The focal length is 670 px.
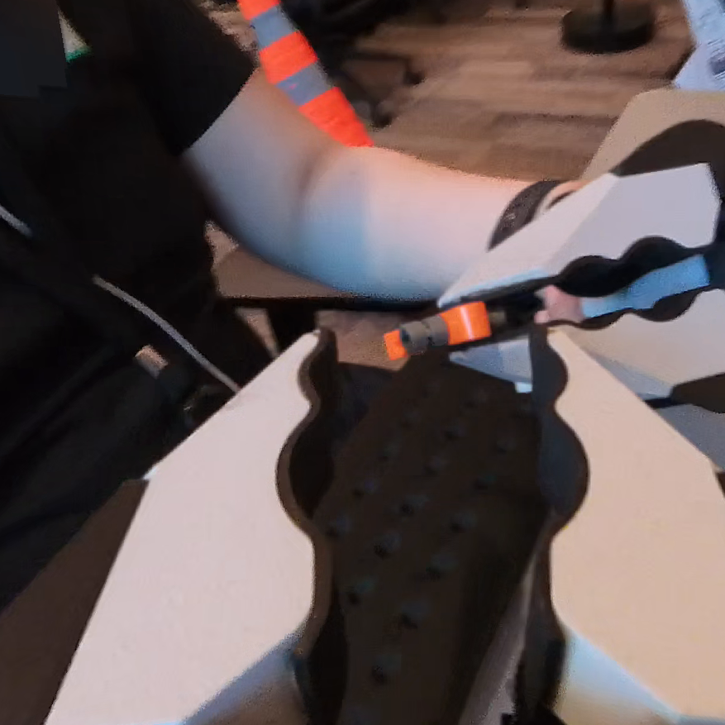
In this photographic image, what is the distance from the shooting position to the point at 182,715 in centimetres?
6.5

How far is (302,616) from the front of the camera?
0.073m

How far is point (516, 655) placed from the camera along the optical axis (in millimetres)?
238

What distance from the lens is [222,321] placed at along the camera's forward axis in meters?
0.432

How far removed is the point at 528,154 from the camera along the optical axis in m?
2.041

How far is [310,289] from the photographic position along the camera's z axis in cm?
60.4

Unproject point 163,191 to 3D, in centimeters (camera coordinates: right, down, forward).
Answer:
(-10.3, -9.3, 38.3)

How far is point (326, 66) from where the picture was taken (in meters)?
2.653

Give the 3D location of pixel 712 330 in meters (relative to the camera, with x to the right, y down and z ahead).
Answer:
(0.104, -0.010, 0.184)

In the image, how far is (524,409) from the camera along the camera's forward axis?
300 millimetres

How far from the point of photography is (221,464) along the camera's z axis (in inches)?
3.86
